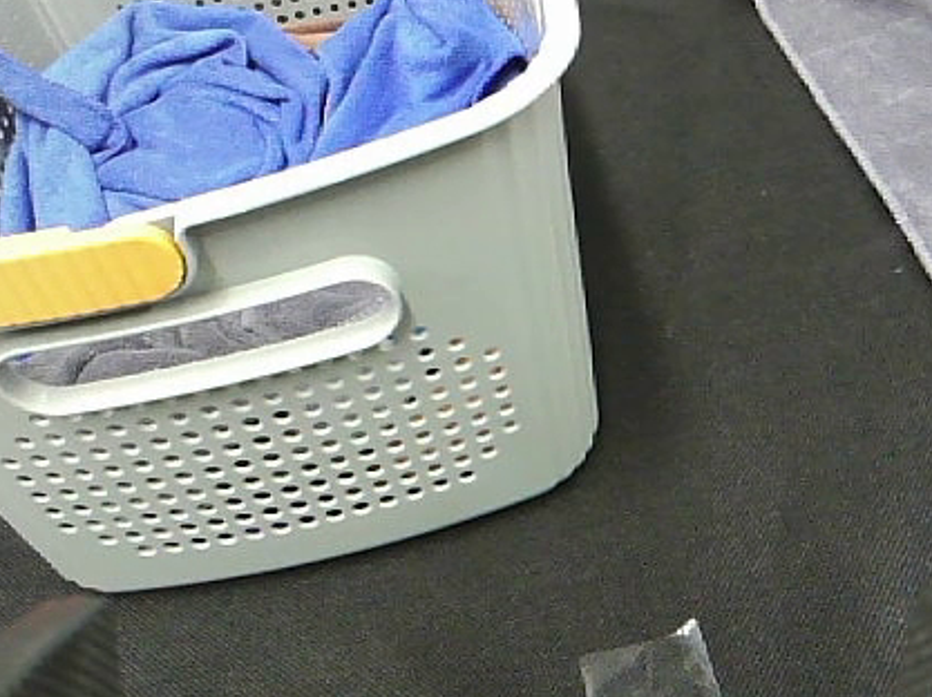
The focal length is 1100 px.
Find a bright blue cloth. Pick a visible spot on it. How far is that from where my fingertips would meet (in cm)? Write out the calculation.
Where the fingertips would meet: pixel (509, 674), depth ≈ 12.1 cm
Bright blue cloth: pixel (226, 86), depth ≈ 54.5 cm
Forward = object depth - fingertip depth = 54.5 - 12.1 = 42.4 cm
Right of the fingertips ≈ -13.9 cm
Down from the fingertips ≈ -17.9 cm
Total distance = sqrt(forward^2 + right^2 + down^2) = sqrt(42.4^2 + (-13.9)^2 + (-17.9)^2) = 48.1 cm
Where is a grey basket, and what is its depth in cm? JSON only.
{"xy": [316, 412], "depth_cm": 37.1}
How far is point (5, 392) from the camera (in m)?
0.337
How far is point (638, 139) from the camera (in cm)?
58.0
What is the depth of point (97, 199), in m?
0.497
